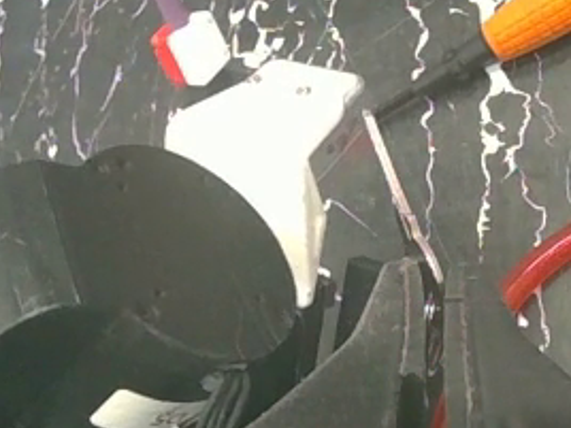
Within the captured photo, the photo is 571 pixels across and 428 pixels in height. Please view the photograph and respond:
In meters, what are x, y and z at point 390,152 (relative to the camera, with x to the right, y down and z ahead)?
(0.050, -0.029, 0.434)

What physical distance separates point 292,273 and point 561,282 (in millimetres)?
196

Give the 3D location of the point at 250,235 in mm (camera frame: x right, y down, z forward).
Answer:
(-7, 5, 214)

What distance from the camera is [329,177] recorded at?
44.6 cm

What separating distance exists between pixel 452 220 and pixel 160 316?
0.245m

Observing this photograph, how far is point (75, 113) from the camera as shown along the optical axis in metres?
0.548

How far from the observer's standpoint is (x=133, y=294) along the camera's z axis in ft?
0.601

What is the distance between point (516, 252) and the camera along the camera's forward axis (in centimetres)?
38.9

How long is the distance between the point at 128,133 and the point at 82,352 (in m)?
0.344

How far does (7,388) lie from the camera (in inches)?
7.57

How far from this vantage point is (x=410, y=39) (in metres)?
0.447

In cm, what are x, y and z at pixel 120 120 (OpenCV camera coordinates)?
(-8.8, -5.2, 52.9)

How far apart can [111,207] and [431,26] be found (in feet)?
0.937

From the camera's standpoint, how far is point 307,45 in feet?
1.567

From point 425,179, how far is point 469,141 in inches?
1.07

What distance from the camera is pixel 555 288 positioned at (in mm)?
376

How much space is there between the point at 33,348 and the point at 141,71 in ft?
1.192

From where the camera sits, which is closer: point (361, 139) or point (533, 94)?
point (533, 94)

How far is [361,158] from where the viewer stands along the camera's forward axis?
44.1 centimetres
